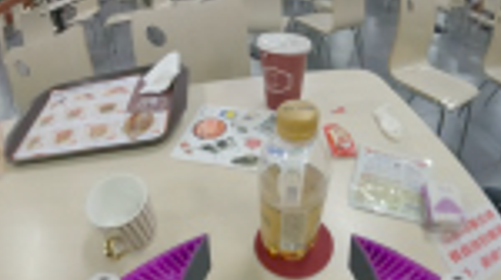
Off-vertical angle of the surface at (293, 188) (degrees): 17°
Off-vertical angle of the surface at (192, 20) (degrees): 16°
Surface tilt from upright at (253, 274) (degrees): 90°
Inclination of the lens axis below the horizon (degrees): 40°
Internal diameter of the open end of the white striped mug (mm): 72 mm
